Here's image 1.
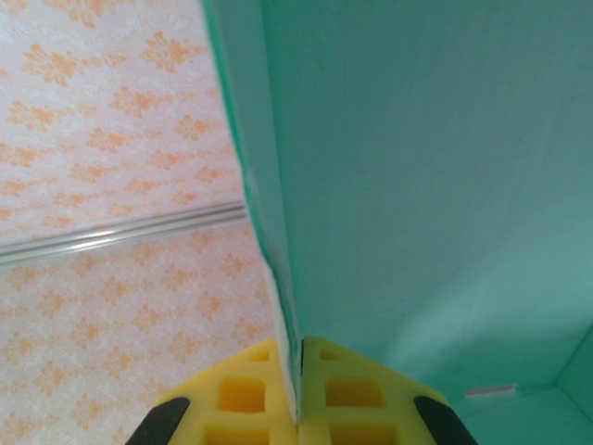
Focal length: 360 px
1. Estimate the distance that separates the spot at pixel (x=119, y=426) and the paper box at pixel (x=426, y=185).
77.0 cm
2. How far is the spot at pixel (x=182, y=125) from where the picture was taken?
53.5 cm
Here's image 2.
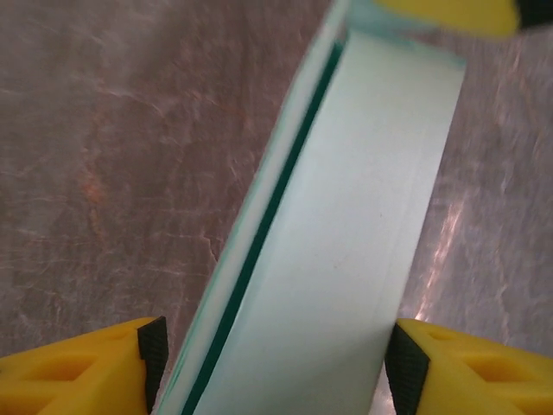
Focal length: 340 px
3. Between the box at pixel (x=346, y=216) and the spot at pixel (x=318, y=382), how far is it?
4.2 cm
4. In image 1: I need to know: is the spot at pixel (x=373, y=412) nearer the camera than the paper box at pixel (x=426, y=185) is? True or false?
True
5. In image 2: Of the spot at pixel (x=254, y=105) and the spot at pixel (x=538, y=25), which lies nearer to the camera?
The spot at pixel (x=538, y=25)
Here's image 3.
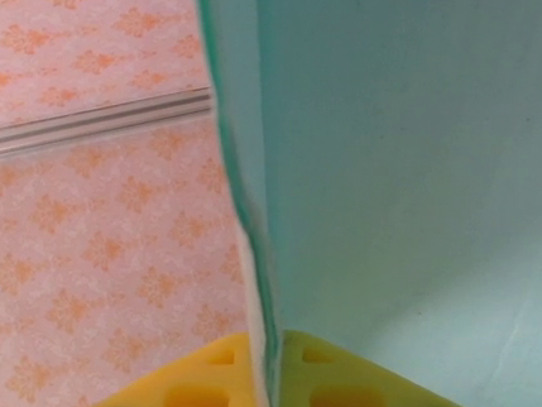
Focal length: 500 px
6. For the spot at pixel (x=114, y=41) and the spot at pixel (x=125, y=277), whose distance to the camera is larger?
The spot at pixel (x=125, y=277)
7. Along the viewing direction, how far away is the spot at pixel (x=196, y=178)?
76.3 cm
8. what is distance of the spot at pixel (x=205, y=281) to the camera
73.0 cm
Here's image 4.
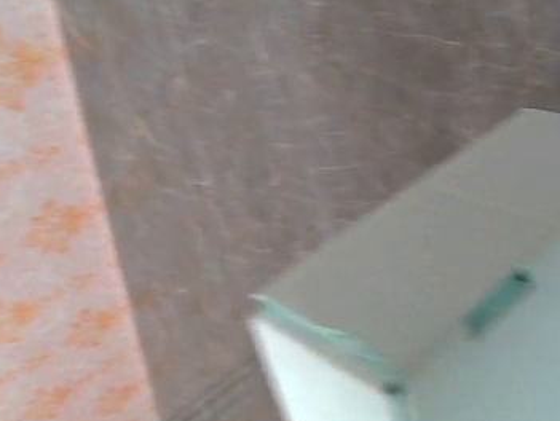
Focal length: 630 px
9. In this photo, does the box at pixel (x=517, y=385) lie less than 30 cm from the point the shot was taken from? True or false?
True
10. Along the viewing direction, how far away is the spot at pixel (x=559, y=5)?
15.2 cm
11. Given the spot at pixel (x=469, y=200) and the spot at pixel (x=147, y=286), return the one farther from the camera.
The spot at pixel (x=147, y=286)
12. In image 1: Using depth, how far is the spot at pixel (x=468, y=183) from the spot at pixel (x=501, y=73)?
2.5 cm
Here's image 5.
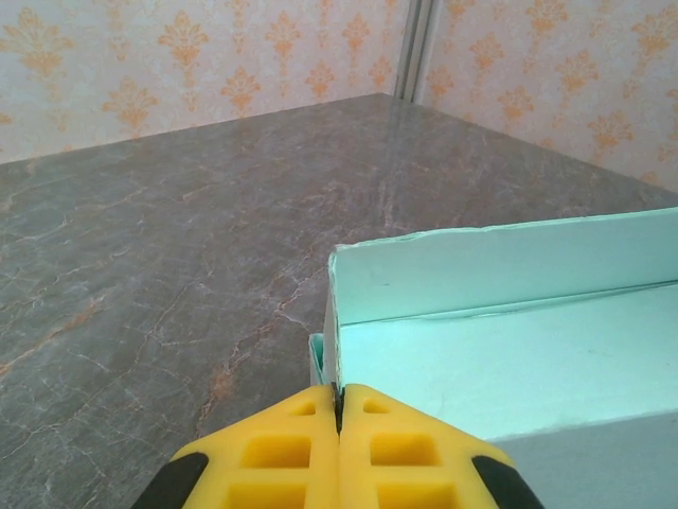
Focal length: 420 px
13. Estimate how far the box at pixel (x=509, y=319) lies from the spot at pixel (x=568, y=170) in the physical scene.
49.8 cm
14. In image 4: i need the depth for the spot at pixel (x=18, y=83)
42.6 cm
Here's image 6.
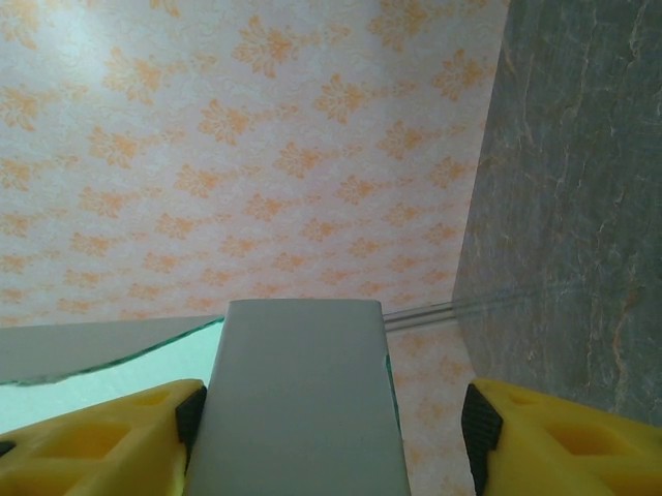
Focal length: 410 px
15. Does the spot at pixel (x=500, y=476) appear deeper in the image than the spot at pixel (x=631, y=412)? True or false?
False
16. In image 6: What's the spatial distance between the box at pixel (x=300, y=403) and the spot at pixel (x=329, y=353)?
1.4 cm
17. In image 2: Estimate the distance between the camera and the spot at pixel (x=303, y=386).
8.2 cm
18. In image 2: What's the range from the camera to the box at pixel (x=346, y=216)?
8.9 cm
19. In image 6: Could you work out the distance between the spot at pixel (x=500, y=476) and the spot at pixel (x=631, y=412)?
30.6 cm
